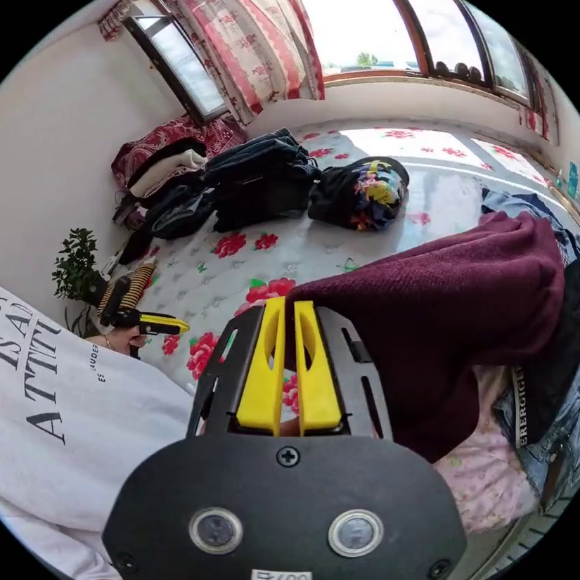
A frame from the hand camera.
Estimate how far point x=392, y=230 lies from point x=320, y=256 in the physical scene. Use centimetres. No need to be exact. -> Roughly 20cm.
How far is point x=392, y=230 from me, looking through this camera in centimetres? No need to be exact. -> Roughly 46cm.
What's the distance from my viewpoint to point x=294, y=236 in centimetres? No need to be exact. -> Roughly 56cm.
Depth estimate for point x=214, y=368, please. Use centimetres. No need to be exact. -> Roughly 7cm.
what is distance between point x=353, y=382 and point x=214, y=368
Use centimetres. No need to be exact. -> Roughly 6cm.
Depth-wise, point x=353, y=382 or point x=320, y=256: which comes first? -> Point x=353, y=382.
